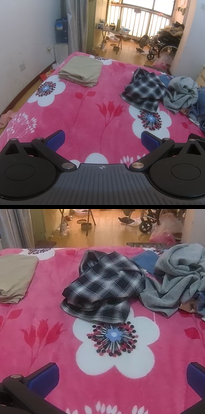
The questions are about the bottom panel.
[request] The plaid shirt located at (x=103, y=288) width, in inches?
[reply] 6.9 inches.
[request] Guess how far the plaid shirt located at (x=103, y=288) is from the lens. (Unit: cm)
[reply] 54.7 centimetres.
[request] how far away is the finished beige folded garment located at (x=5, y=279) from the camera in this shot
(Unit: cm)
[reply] 61.2 centimetres.
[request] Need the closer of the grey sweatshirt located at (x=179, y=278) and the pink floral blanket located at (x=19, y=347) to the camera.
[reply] The pink floral blanket.
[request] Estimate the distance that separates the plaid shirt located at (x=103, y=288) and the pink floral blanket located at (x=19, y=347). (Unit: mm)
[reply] 280 millimetres.
